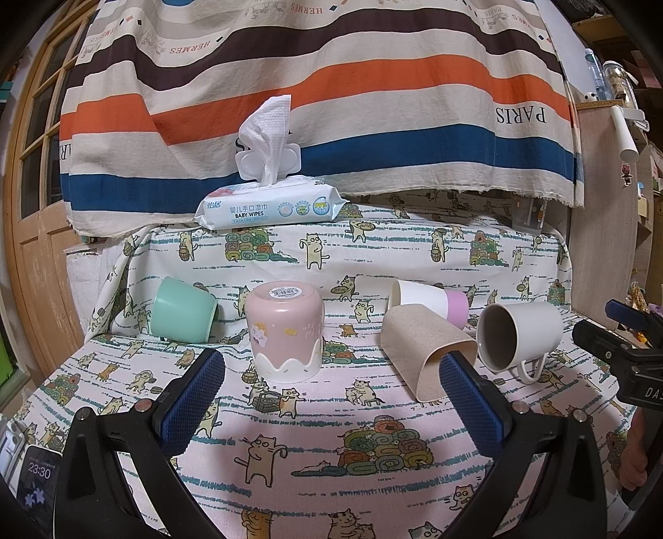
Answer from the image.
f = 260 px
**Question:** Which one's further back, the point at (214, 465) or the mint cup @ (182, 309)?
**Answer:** the mint cup @ (182, 309)

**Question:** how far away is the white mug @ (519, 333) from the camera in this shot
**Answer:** roughly 0.213 metres

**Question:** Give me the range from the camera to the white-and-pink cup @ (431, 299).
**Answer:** roughly 0.323 metres

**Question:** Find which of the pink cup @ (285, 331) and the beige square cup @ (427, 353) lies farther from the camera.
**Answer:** the pink cup

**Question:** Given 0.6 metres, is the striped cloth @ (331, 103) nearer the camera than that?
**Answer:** yes

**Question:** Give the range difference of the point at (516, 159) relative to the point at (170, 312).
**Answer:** roughly 0.069 metres

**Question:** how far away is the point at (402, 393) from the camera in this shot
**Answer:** roughly 0.238 metres

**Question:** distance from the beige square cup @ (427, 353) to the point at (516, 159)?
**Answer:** roughly 0.446 metres

